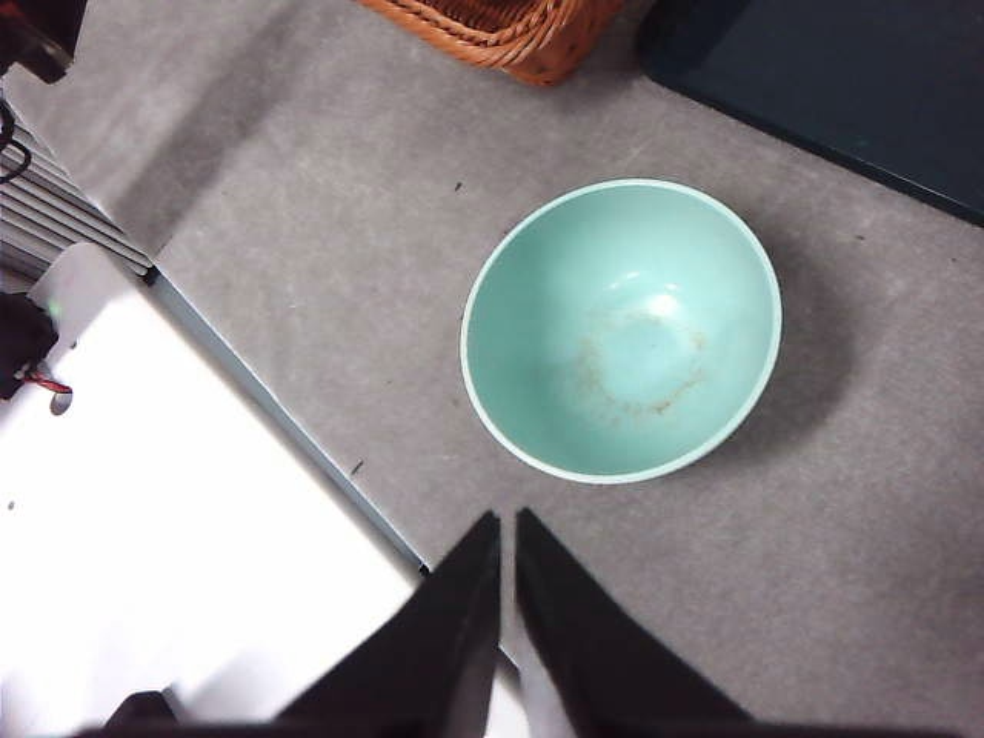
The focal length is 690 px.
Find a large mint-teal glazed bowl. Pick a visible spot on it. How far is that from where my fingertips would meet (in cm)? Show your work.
Where the fingertips would meet: at (509, 533), depth ≈ 12.3 cm
Large mint-teal glazed bowl: at (623, 322), depth ≈ 31.2 cm
Ahead = object depth − fingertip depth = 31.2 − 12.3 = 18.9 cm
Right of the fingertips ≈ 5.3 cm
Down from the fingertips ≈ -5.0 cm
Distance = √(ahead² + right² + down²) = √(18.9² + 5.3² + (-5.0)²) = 20.3 cm
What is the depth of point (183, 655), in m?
0.35
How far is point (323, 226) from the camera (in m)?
0.40
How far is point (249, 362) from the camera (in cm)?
39.3
